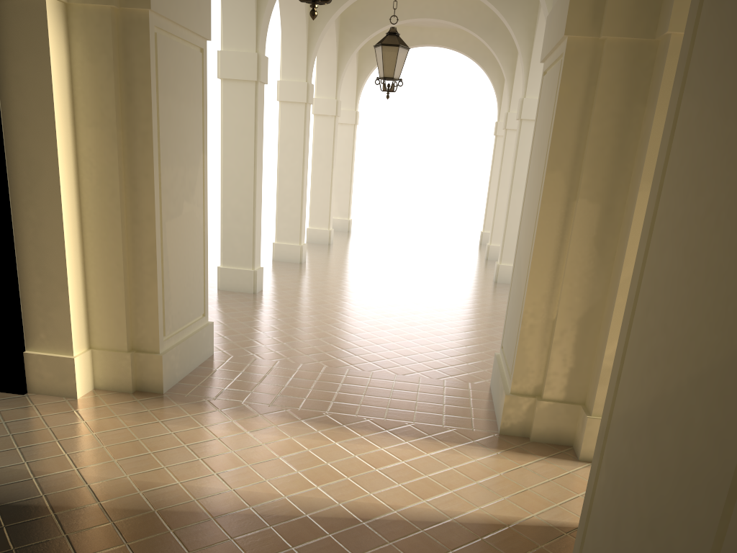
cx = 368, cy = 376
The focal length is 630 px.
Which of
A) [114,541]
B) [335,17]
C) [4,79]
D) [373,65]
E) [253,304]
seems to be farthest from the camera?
[373,65]

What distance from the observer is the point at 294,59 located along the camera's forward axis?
1379cm

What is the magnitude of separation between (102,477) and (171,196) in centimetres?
301

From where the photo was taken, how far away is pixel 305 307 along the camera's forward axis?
10.8 metres

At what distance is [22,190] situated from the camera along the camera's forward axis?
575cm

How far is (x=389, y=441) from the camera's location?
595 centimetres

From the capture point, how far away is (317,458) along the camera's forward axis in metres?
5.50

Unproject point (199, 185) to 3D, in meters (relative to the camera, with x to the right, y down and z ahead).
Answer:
(-1.90, -2.15, 7.09)

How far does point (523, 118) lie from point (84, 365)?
1099 cm

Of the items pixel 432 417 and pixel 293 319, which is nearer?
pixel 432 417

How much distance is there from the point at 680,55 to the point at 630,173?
3119 mm

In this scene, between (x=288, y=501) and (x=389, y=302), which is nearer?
(x=288, y=501)

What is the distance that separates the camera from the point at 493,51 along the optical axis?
1676 cm

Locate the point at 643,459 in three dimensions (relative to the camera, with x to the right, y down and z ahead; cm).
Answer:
(103, 31, 236)

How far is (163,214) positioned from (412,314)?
5.53 meters

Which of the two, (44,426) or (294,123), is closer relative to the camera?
(44,426)

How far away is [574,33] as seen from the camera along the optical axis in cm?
515

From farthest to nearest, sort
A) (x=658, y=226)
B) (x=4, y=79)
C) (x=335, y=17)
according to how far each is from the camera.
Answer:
1. (x=335, y=17)
2. (x=4, y=79)
3. (x=658, y=226)

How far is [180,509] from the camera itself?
4558 millimetres

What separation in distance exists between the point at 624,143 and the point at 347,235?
1648 centimetres

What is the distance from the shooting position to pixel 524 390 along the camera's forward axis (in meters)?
6.19

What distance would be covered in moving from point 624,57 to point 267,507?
4.56 m

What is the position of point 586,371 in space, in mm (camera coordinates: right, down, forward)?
(2063, -49, 5953)
